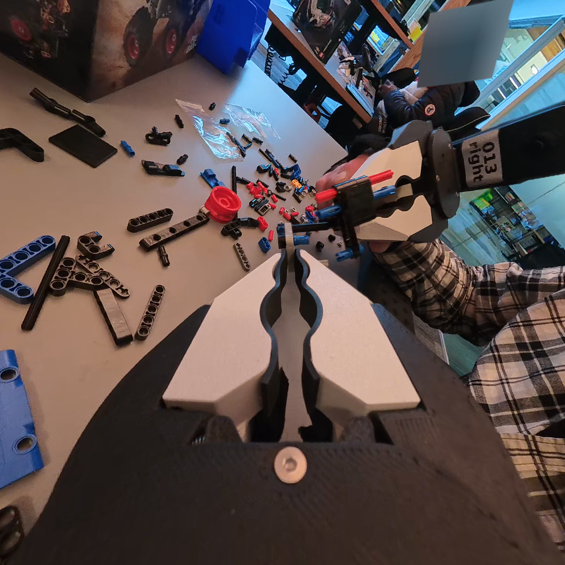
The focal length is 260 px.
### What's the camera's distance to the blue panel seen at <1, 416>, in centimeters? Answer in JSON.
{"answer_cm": 11.8}

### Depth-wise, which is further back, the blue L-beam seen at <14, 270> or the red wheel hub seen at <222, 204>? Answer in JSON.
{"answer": "red wheel hub"}

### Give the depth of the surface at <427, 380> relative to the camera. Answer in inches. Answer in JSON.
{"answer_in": 2.7}

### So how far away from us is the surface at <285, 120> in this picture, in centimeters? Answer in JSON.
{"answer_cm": 50.6}

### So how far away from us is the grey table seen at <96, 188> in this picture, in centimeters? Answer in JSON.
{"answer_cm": 20.7}

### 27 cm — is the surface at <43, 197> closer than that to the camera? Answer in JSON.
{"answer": true}

